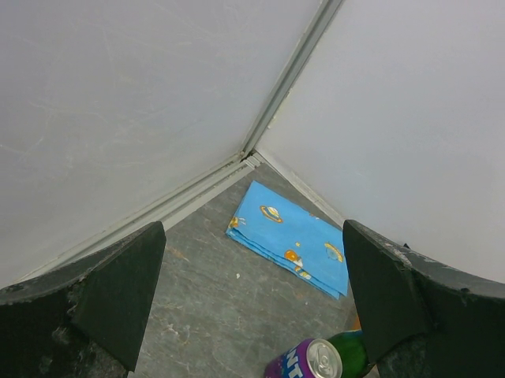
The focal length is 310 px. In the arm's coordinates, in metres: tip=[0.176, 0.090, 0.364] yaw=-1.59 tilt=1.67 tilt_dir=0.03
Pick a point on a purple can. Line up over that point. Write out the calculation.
Purple can: pixel (314, 358)
Going straight down, the gripper lands: below the picture
Error right in the picture ~ 0.205 m
Error up in the picture ~ 0.033 m
Picture right, in the arm's axes = (cos(yaw), sin(yaw)) = (cos(-1.59), sin(-1.59)) = (-0.019, -1.000)
Picture up, in the arm's axes = (-sin(yaw), cos(yaw)) = (1.000, -0.019)
Move = error right * picture right + error up * picture up = 0.205 * (-0.019, -1.000) + 0.033 * (1.000, -0.019) = (0.029, -0.206) m
New position = tip + move = (0.176, 0.090) + (0.029, -0.206) = (0.205, -0.116) m
Length of the move = sqrt(0.029**2 + (-0.206)**2) = 0.208 m
Lined up already (within 0.02 m)? 0.208 >= 0.02, so no
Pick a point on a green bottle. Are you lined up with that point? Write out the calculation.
Green bottle: pixel (348, 342)
Going straight down, the gripper lands: below the picture
Error right in the picture ~ 0.271 m
Error up in the picture ~ 0.062 m
Picture right, in the arm's axes = (cos(yaw), sin(yaw)) = (cos(-1.59), sin(-1.59)) = (-0.019, -1.000)
Picture up, in the arm's axes = (-sin(yaw), cos(yaw)) = (1.000, -0.019)
Move = error right * picture right + error up * picture up = 0.271 * (-0.019, -1.000) + 0.062 * (1.000, -0.019) = (0.057, -0.272) m
New position = tip + move = (0.176, 0.090) + (0.057, -0.272) = (0.233, -0.182) m
Length of the move = sqrt(0.057**2 + (-0.272)**2) = 0.278 m
Lined up (within 0.02 m)? 0.278 >= 0.02, so no
